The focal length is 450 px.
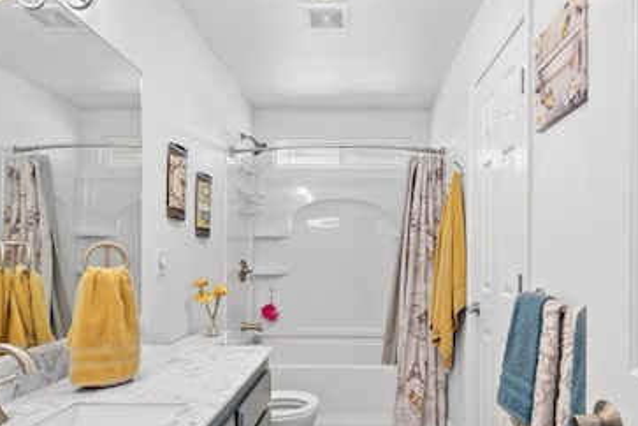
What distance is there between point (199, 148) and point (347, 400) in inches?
74.6

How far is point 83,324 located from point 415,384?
2182 mm

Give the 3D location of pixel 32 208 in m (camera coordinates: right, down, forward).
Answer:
(-0.80, 0.00, 1.35)

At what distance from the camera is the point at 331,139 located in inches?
155

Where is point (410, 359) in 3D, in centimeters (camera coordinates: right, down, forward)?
(63, 100, 289)

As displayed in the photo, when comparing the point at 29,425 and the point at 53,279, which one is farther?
the point at 53,279

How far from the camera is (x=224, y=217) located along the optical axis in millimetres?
3103

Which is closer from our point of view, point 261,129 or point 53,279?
point 53,279

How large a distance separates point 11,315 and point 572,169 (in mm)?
1602

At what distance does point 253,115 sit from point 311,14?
1613 mm

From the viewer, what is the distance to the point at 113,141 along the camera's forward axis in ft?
5.75

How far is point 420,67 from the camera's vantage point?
3.08m

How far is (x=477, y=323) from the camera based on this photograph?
2.19 meters

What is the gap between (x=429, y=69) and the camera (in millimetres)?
3101

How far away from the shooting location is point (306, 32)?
268 cm

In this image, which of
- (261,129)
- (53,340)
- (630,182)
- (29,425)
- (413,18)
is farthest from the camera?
(261,129)

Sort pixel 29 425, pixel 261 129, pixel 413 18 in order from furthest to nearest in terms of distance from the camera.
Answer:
pixel 261 129 > pixel 413 18 > pixel 29 425

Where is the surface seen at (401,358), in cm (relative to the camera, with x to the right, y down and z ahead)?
(58, 100, 293)

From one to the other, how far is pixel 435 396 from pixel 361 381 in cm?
52

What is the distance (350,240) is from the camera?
408cm

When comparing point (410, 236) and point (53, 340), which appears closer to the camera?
point (53, 340)

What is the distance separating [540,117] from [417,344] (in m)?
1.85

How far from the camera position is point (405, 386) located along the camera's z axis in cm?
288
